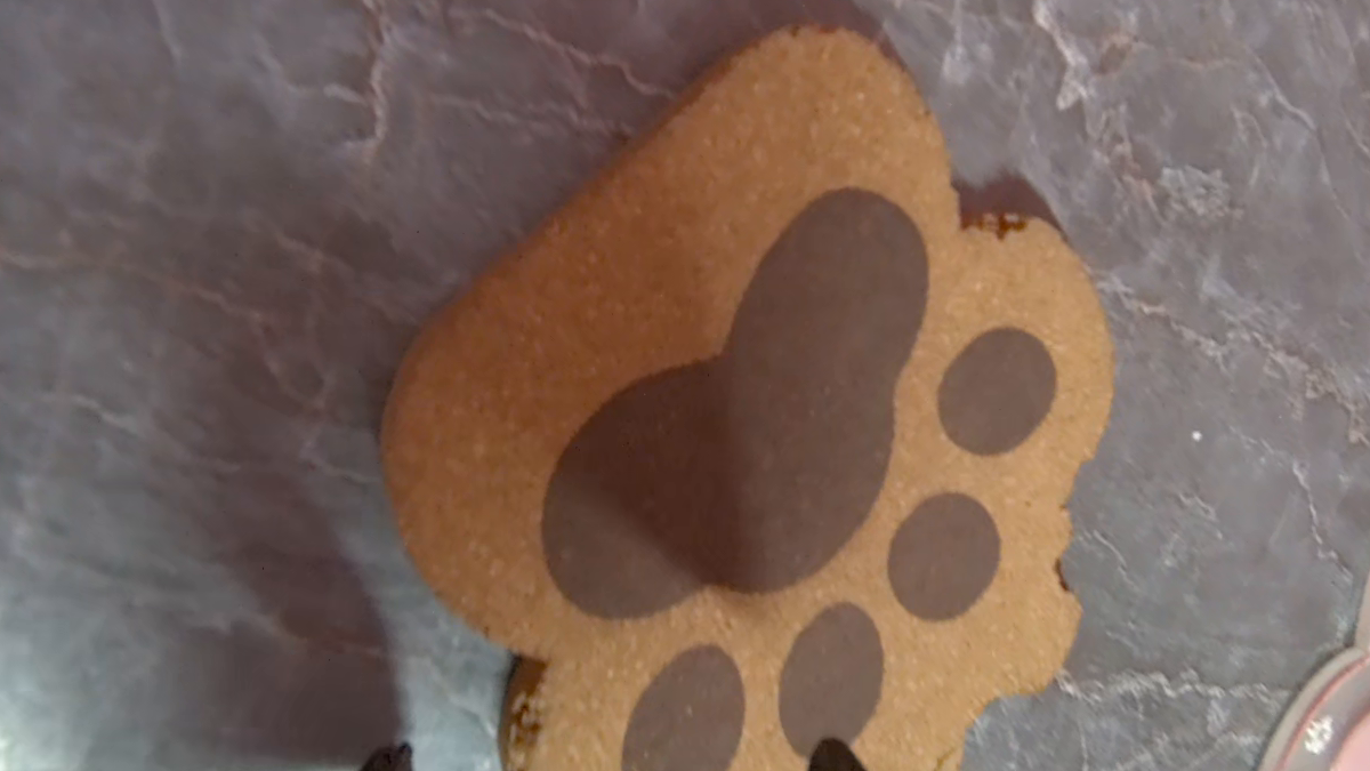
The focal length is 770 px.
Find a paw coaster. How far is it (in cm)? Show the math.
Location: (743, 426)
Endpoints: (503, 732), (1060, 238)
Apparent size = sqrt((1060 - 503)^2 + (732 - 238)^2) = 745 px
Actual size ≈ 10.9 cm
Depth = focal length * actual size / apparent size = 770 * 10.9 / 745 = 11.3 cm
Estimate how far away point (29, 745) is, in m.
0.085
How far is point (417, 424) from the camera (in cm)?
8.9
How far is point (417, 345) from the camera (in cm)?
9.0
